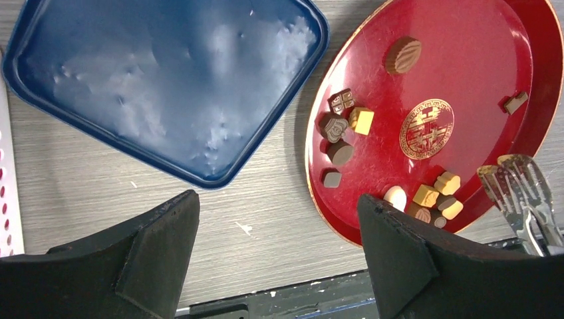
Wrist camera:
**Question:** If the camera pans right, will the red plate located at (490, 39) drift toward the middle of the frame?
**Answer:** Yes

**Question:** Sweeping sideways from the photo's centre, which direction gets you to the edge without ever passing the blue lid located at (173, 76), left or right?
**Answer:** Right

